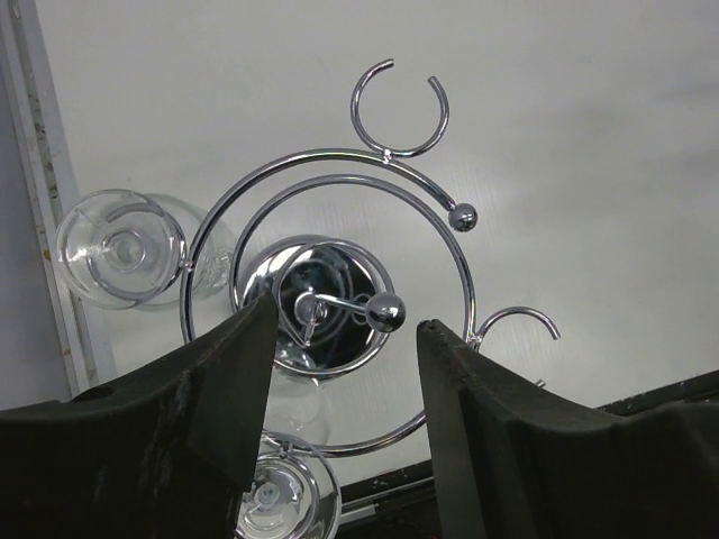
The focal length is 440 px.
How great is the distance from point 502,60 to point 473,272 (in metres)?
0.242

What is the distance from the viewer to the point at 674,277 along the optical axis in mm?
521

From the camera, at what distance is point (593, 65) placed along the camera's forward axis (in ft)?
1.674

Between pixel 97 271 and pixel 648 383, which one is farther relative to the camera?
pixel 648 383

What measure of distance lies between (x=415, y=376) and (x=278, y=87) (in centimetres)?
33.2

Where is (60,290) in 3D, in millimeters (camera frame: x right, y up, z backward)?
(-295, -15, -424)

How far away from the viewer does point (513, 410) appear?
0.237 ft

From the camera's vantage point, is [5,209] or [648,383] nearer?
[5,209]

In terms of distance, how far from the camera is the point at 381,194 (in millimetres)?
463

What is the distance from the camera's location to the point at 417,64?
0.474m

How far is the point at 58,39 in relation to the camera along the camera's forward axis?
0.414 meters

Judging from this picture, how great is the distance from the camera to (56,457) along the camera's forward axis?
46mm

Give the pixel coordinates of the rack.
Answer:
(338, 185)

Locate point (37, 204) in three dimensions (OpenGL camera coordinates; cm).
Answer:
(-32.0, 6.9, -42.8)

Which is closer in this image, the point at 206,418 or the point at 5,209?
the point at 206,418

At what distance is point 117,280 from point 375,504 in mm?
357

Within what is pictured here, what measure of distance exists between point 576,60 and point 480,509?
0.569m

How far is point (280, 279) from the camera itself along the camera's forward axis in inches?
16.74
